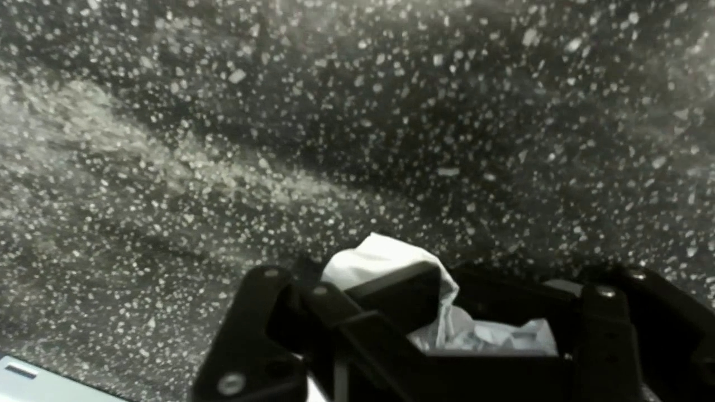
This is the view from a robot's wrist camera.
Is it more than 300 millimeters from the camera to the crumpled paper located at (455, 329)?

No.

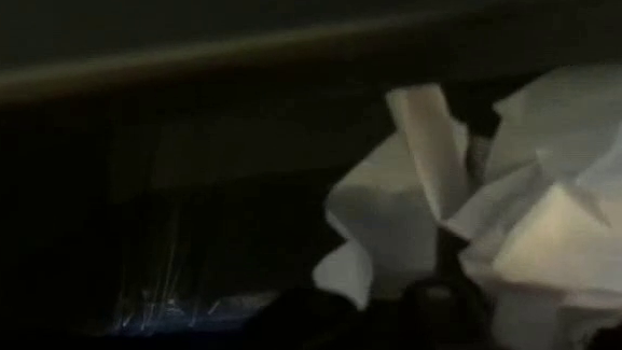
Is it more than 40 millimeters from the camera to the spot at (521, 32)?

Yes.

